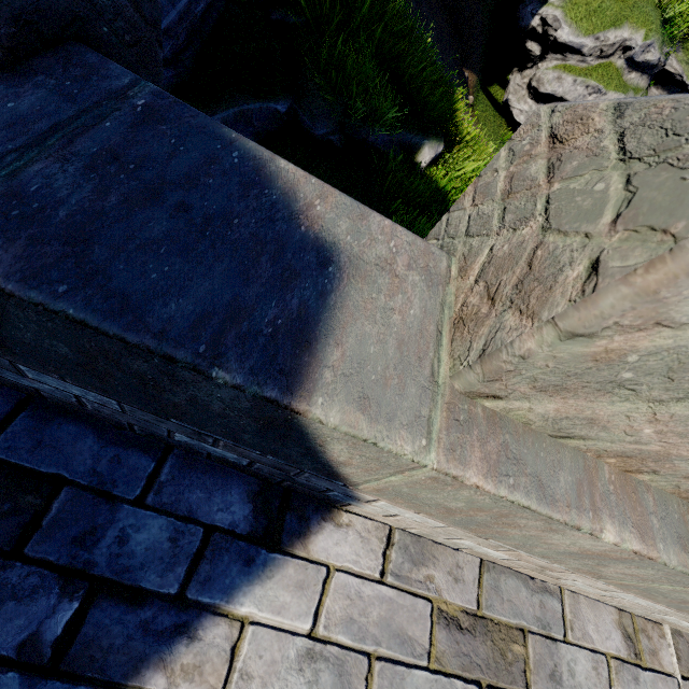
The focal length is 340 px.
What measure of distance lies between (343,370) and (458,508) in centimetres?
73

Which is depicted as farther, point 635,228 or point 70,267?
point 70,267

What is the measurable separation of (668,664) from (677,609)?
3.04 ft

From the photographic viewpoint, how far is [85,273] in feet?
2.78

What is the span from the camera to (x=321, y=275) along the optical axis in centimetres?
116

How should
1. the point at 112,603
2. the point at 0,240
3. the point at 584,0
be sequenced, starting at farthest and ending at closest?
the point at 584,0 > the point at 112,603 > the point at 0,240

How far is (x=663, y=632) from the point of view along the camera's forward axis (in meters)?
2.37

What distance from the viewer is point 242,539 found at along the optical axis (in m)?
1.64

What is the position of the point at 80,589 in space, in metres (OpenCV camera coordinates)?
(-1.03, 0.96, 1.35)

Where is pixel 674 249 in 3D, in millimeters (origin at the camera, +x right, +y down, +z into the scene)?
(620, -179, 647)

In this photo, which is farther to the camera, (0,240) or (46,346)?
(46,346)

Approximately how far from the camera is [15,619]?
124 centimetres

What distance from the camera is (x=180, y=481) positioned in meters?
1.63

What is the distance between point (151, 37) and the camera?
1.54 meters

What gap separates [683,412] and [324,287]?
3.57ft

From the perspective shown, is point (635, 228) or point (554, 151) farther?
point (554, 151)

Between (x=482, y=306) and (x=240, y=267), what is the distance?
801 millimetres

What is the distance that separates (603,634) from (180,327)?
305 centimetres

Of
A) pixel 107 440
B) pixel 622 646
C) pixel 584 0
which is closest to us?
pixel 107 440

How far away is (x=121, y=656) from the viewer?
131 centimetres

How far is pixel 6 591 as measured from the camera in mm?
1265

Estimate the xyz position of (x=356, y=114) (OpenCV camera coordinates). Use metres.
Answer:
(0.21, -3.97, 5.95)

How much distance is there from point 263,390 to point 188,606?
4.01ft
